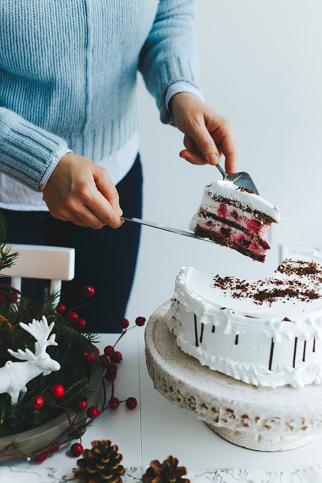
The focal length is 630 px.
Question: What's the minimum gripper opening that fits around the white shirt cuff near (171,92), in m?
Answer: Somewhere near 0.082 meters.

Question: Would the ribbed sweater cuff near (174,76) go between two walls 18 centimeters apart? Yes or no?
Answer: yes

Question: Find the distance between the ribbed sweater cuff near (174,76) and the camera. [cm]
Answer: Estimated at 111.7 centimeters.

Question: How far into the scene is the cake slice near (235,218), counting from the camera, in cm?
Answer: It's about 94.5 centimeters away.

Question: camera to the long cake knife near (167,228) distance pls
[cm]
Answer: Roughly 93.1 centimeters.

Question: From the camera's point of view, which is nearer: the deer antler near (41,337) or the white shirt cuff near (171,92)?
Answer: The deer antler is closer.

